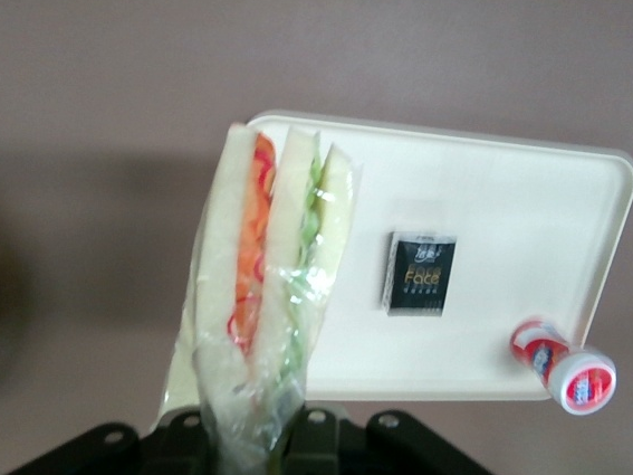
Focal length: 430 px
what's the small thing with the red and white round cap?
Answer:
a small bottle
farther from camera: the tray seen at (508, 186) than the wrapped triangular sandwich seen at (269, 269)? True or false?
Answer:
true
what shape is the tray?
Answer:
It's a rectangle with rounded corners.
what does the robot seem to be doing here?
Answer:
It seems to be picking or placing a wrapped sandwich at the tray.
